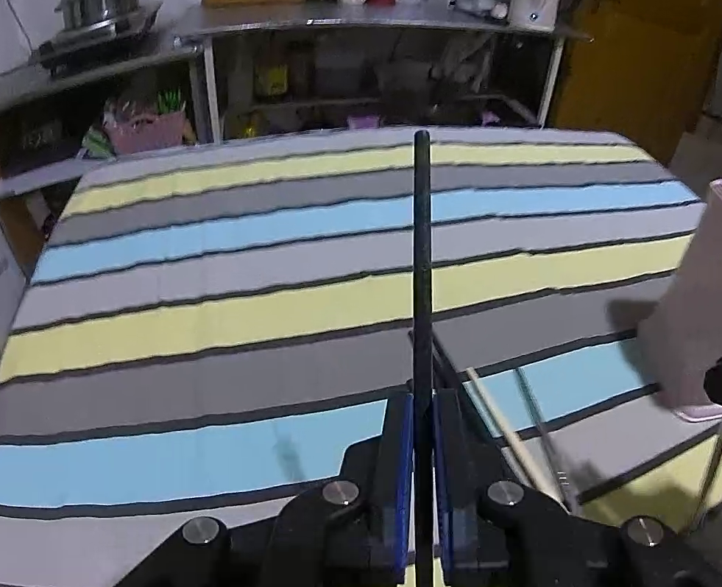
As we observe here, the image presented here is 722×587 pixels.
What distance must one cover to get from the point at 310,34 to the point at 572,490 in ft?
4.696

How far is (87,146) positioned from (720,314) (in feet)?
4.380

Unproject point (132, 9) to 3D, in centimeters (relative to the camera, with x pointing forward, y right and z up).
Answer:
(93.5, -65.0, 74.7)

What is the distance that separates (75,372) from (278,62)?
128.8 cm

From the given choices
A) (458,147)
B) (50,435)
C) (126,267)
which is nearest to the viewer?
(50,435)

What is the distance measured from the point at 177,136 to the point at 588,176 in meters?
0.987

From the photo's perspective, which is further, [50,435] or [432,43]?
[432,43]

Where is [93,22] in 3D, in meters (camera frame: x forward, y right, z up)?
(0.881, -0.736, 0.692)

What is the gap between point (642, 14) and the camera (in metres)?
1.150

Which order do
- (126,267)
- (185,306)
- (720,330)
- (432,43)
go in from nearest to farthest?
(720,330), (185,306), (126,267), (432,43)

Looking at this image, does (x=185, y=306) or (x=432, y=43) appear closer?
(x=185, y=306)

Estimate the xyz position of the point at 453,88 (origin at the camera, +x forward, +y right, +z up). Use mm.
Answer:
(1455, 310, 721)

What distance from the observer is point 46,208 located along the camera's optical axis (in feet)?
3.846

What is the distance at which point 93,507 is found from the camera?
21.1 centimetres

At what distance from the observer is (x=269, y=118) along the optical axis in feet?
4.760

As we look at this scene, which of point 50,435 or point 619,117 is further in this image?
point 619,117

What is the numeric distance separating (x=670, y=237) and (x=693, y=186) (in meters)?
2.185

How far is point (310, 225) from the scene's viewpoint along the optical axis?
1.289 ft

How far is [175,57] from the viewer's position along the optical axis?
900 mm

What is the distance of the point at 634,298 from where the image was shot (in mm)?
335

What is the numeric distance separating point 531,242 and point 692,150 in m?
2.930

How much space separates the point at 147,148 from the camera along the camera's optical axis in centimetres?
104.2

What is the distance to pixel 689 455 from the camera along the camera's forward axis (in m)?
0.229
